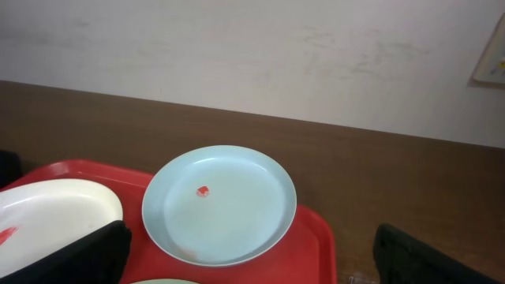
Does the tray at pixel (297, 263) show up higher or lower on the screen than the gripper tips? The tray at pixel (297, 263) is lower in the image.
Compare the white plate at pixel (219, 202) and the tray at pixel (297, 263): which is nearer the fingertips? Considering the white plate at pixel (219, 202) and the tray at pixel (297, 263), the one nearest the gripper tips turns out to be the tray.
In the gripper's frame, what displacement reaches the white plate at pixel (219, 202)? Measured from the fingertips in the end effector's frame, the white plate at pixel (219, 202) lies 4.1 cm to the left, 14.1 cm down and 20.0 cm forward.
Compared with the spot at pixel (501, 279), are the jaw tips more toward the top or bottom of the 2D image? The jaw tips are nearer the top of the 2D image than the spot at pixel (501, 279).
